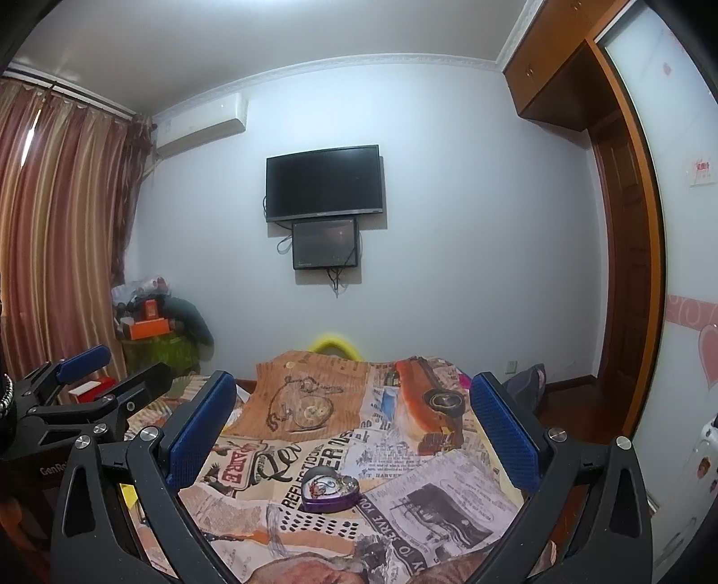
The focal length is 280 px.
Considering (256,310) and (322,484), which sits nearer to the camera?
(322,484)

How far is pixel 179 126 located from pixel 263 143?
80.5 cm

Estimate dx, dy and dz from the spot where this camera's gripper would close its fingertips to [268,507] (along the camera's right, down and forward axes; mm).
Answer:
(-131, 302, 208)

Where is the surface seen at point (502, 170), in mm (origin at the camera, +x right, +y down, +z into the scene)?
(1014, -831, 1496)

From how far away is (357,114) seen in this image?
5.143 feet

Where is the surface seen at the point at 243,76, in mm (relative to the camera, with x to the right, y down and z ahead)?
(-842, -1750, 1569)

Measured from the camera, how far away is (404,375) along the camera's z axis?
995 mm

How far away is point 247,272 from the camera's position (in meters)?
1.760

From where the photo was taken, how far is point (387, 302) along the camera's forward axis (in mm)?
1680

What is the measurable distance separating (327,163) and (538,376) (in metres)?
1.853

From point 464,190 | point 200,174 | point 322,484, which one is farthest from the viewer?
point 200,174

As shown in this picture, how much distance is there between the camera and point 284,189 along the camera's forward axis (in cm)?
160.6

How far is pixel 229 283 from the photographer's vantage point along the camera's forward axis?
1780 mm

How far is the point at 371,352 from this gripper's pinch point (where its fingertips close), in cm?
163.5

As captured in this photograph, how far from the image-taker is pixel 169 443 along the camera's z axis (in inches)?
2.67

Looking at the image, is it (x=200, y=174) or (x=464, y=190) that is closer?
(x=464, y=190)

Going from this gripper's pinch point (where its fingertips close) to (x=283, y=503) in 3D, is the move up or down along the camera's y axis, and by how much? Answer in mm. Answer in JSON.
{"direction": "down", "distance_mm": 303}

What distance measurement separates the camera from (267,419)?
78.3 centimetres

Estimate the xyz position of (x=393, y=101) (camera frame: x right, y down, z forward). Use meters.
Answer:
(0.298, -1.321, 1.529)

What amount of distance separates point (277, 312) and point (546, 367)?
6.439ft

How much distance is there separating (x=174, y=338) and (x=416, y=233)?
1.692 metres

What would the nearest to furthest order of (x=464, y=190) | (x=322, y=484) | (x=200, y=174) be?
1. (x=322, y=484)
2. (x=464, y=190)
3. (x=200, y=174)

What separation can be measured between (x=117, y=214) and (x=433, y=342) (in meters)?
2.535

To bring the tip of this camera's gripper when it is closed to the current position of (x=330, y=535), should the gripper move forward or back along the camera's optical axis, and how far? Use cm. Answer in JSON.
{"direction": "forward", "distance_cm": 15.9}

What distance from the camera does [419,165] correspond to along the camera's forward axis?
156.4 centimetres

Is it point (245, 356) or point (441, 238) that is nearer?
point (441, 238)

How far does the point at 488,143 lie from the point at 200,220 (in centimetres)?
209.3
